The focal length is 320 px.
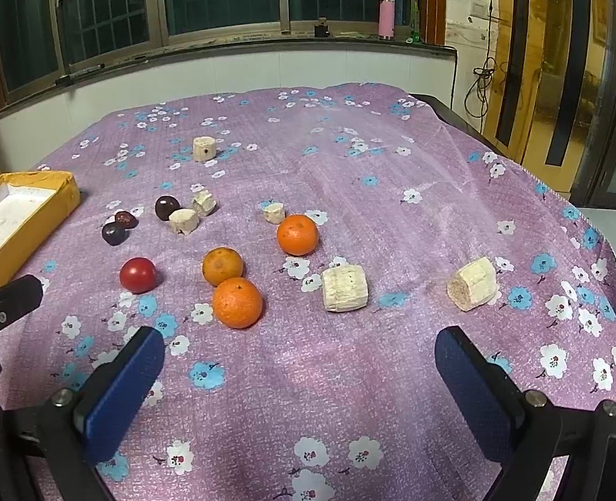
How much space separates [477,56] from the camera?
110.1 cm

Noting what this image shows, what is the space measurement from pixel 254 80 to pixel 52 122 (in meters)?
1.153

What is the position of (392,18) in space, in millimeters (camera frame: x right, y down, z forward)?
(359, -950, 1036)

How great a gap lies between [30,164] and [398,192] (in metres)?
2.104

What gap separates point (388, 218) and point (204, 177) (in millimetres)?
226

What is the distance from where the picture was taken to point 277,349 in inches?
7.69

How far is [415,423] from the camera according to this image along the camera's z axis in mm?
149

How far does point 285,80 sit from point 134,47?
792 mm

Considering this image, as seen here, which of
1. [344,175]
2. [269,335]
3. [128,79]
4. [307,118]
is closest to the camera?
[269,335]

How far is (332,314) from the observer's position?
0.216 metres

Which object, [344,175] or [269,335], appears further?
[344,175]

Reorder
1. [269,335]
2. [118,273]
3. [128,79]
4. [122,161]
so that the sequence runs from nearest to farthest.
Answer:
[269,335] < [118,273] < [122,161] < [128,79]

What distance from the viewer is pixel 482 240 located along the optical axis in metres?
0.253

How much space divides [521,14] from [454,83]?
48.7 cm

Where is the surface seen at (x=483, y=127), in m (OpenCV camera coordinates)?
(0.854, -0.586, 1.304)

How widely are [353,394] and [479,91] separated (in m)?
1.519

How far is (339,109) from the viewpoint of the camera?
55.0 centimetres

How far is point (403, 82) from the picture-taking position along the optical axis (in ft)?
4.002

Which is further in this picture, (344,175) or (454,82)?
(454,82)

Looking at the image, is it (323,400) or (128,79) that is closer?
(323,400)

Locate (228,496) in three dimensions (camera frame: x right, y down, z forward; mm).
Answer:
(-38, 123, 121)

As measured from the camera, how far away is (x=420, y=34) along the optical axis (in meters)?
1.095

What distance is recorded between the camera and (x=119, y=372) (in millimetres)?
73
